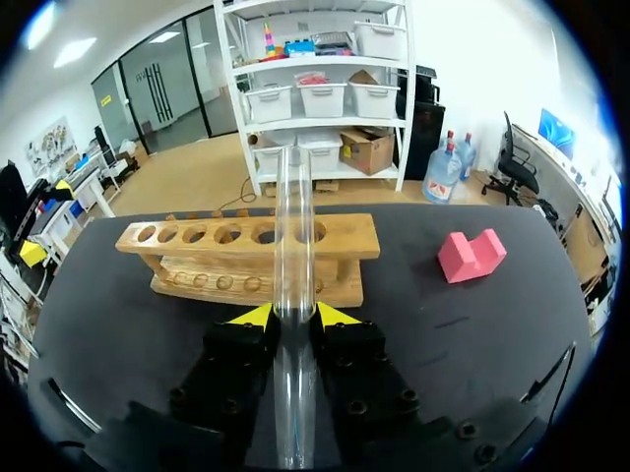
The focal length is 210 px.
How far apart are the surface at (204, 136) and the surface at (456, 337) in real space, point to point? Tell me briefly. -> Somewhere around 372.6 centimeters.
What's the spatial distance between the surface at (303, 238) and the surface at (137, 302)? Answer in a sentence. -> The distance is about 24.4 centimeters.
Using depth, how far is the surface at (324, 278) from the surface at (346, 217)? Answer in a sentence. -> It's about 7.0 centimeters.
